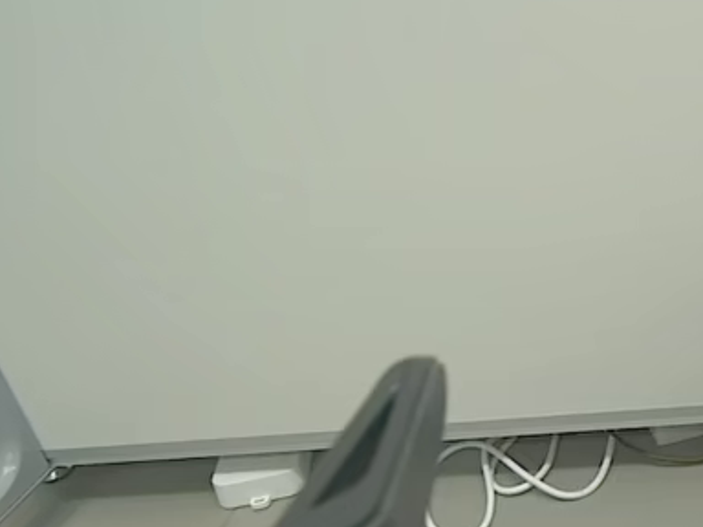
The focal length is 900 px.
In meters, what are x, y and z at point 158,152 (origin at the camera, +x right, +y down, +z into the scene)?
(-0.157, -0.091, 0.851)

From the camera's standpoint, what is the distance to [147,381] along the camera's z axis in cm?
97.3

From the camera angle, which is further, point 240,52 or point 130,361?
point 130,361

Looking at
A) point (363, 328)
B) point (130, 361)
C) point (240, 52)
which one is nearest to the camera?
point (240, 52)

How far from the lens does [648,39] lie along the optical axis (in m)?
0.670

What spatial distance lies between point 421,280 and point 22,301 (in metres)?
0.393

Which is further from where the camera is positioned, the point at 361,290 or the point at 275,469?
the point at 275,469

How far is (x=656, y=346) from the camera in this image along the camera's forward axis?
2.550 feet

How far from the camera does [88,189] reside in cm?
89.1

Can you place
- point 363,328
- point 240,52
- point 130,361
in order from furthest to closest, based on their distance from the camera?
point 130,361, point 363,328, point 240,52

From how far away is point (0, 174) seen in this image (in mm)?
914

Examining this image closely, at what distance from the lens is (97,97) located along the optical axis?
84.6cm

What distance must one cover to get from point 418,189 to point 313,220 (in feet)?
0.334

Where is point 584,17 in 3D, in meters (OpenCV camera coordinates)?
(0.173, -0.190, 0.680)

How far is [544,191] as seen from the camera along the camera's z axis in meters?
0.750

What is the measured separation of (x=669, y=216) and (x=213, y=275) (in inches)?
16.55

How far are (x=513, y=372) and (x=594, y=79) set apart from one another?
28.9cm

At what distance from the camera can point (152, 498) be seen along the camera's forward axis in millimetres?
1056

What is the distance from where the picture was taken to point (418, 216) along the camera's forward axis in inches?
31.47

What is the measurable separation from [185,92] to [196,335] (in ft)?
0.781

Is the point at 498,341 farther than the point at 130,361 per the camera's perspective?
No

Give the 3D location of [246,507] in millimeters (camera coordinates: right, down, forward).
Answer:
(-108, 258, 988)

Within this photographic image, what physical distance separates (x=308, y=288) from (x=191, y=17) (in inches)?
9.59
